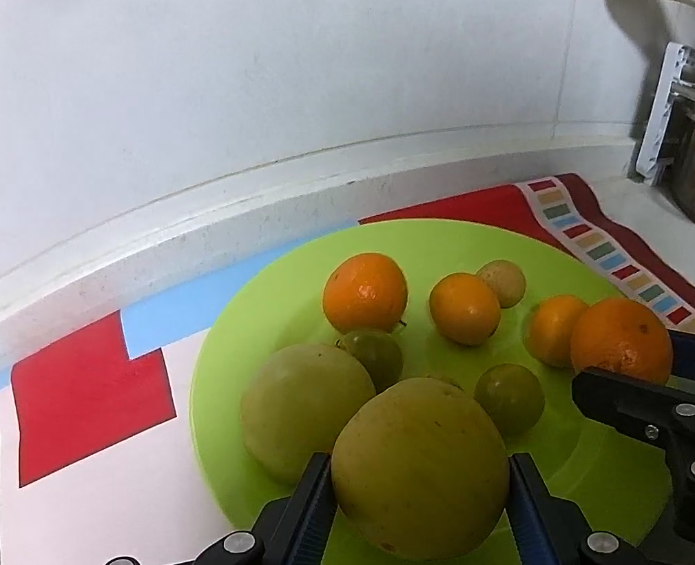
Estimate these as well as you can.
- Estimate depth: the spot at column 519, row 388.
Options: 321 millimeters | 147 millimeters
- 147 millimeters
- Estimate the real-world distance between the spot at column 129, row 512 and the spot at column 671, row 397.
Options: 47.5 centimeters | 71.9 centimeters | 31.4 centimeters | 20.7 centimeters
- 20.7 centimeters
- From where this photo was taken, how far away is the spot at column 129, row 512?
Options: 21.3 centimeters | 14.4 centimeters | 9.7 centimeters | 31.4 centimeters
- 14.4 centimeters
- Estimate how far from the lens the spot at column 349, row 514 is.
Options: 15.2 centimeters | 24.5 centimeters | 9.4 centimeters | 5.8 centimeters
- 9.4 centimeters
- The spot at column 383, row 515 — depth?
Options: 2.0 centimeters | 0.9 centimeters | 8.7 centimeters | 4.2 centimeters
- 8.7 centimeters
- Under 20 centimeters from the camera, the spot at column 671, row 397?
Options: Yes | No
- Yes
